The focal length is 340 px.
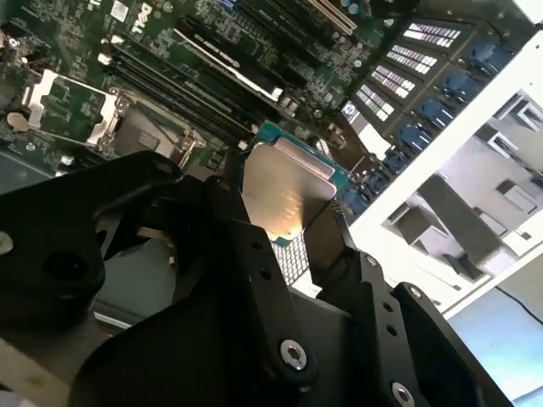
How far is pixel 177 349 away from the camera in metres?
0.062

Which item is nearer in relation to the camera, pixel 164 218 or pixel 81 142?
pixel 164 218

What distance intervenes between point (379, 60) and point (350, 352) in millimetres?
294

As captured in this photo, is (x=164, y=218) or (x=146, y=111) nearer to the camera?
(x=164, y=218)

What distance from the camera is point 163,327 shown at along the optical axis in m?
0.065

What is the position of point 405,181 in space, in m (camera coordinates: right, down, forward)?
(0.084, -0.013, 0.211)

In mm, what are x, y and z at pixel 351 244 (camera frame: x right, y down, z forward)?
(31, 16, 128)

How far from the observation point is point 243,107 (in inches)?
13.01

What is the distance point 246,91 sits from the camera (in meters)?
0.323

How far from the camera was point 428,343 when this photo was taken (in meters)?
0.096

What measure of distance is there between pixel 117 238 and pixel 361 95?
0.267 metres

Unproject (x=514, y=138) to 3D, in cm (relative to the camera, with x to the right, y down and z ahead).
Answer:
(27.4, -7.2, 37.3)

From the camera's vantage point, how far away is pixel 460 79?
207 mm

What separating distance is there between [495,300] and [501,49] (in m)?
1.956

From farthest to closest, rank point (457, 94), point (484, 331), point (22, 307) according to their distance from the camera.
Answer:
point (484, 331)
point (457, 94)
point (22, 307)

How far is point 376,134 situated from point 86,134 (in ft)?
0.934

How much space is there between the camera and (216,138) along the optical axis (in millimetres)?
348

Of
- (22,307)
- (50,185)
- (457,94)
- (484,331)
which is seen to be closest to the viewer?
(22,307)

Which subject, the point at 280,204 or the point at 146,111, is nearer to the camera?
the point at 280,204

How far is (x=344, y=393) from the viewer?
0.067 metres

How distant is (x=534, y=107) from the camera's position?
1.098 ft

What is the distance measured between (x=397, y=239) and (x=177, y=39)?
1.176ft

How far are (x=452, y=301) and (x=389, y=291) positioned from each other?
499 millimetres
